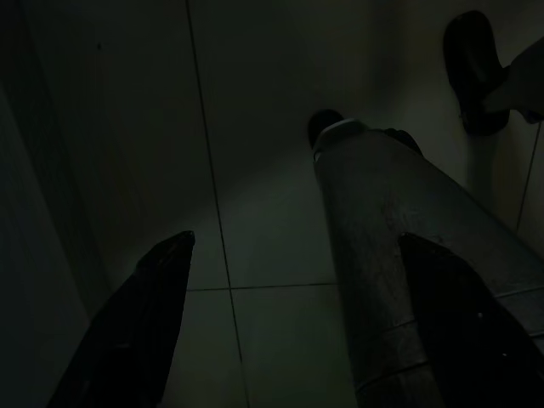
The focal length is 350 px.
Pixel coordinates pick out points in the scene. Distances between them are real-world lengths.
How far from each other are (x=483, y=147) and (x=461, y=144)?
38 millimetres

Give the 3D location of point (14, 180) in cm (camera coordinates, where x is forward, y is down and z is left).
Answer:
(49.1, -3.3, 37.8)

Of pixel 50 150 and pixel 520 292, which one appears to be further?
pixel 50 150

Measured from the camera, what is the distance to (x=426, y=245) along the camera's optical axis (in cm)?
10.0

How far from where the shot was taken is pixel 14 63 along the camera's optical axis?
1.636ft

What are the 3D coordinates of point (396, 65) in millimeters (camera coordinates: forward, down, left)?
(533, -213, -183)

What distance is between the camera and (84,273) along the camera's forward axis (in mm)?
623

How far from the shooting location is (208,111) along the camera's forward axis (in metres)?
0.567

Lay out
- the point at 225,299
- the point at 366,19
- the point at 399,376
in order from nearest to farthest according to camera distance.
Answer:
the point at 399,376 → the point at 366,19 → the point at 225,299

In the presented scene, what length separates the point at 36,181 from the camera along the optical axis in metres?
0.524

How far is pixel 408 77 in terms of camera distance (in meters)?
0.538

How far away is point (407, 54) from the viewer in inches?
20.80

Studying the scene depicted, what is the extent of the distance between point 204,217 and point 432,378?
578 millimetres

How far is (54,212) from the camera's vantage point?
0.555 m

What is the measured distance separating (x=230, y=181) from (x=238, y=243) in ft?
0.403

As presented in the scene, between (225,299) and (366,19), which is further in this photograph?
(225,299)

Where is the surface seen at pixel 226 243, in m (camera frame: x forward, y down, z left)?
(0.656, 0.076, 0.097)

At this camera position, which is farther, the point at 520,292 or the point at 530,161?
the point at 530,161

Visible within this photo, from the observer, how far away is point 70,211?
0.586 m

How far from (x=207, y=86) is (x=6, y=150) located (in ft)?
0.990

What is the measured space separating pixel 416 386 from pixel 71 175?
641mm

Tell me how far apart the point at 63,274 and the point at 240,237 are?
305 millimetres

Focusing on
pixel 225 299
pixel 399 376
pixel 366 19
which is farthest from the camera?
pixel 225 299
